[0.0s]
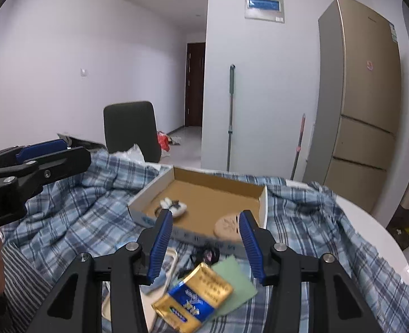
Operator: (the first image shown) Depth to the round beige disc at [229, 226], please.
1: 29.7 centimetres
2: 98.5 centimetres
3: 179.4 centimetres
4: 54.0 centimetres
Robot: 1
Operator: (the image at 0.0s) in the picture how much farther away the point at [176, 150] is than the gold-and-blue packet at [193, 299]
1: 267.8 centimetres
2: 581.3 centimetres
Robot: 1
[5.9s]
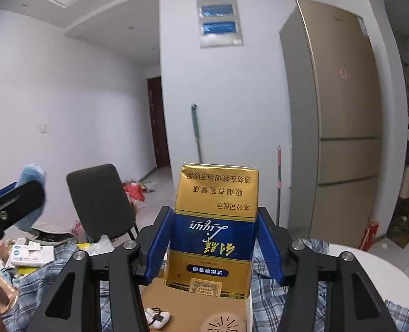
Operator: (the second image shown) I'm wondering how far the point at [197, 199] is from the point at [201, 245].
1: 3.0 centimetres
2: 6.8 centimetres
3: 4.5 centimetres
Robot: 1
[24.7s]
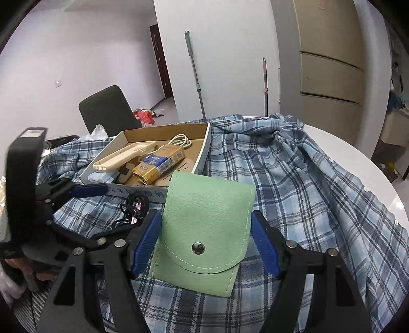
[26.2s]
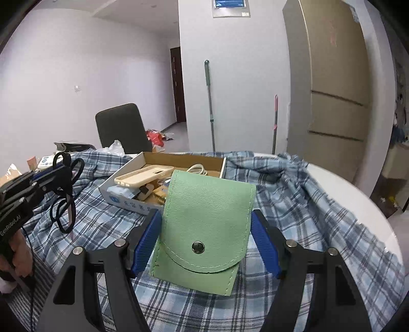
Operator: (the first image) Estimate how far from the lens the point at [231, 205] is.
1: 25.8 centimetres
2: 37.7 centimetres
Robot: 2
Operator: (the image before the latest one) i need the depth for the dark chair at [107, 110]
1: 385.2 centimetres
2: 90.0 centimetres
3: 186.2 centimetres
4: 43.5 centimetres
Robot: 2
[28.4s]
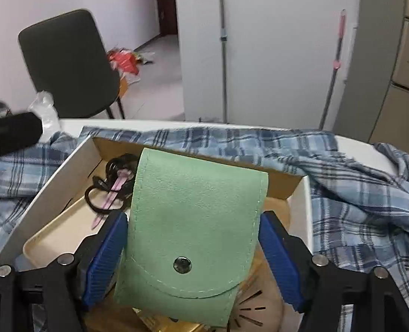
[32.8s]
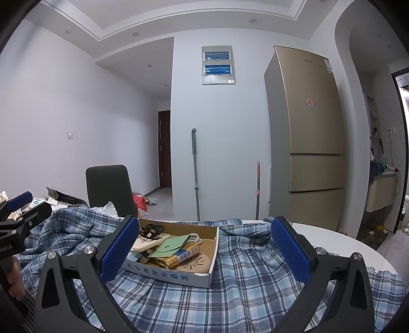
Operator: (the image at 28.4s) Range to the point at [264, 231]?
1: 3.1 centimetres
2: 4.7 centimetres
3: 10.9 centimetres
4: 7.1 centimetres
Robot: 3
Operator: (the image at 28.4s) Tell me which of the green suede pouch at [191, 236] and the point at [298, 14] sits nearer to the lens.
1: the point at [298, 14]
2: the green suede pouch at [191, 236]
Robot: 2
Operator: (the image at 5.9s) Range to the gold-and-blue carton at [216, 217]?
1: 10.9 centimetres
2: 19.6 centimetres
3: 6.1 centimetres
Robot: 1
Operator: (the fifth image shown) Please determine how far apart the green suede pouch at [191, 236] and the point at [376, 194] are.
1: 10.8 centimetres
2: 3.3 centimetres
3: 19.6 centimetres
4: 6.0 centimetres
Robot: 3
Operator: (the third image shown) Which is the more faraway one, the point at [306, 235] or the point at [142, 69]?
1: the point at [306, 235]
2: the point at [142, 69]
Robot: 2
